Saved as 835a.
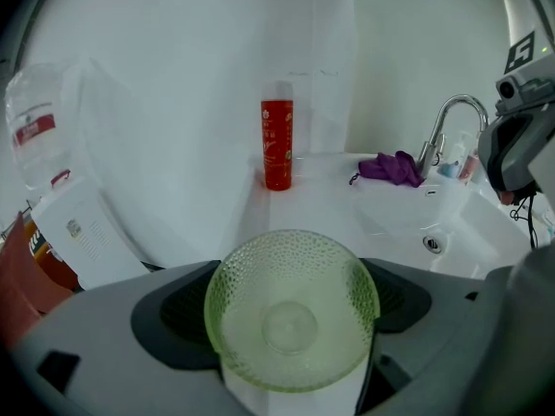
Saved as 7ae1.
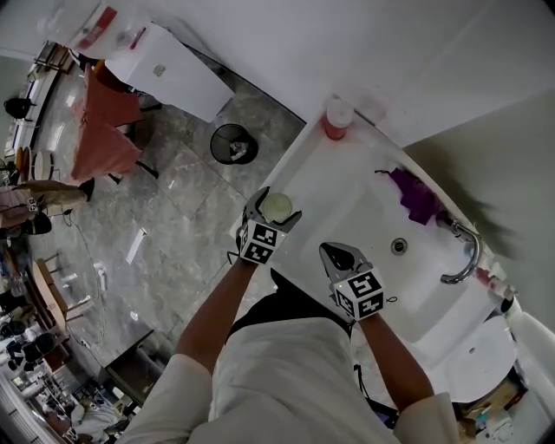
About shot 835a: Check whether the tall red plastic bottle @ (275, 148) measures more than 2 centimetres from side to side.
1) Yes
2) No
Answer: 1
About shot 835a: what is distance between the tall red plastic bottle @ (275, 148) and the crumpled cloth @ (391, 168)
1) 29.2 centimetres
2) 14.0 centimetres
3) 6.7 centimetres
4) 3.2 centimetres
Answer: 1
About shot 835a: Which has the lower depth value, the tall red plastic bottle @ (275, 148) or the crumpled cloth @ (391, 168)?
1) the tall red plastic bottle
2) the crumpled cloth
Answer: 1
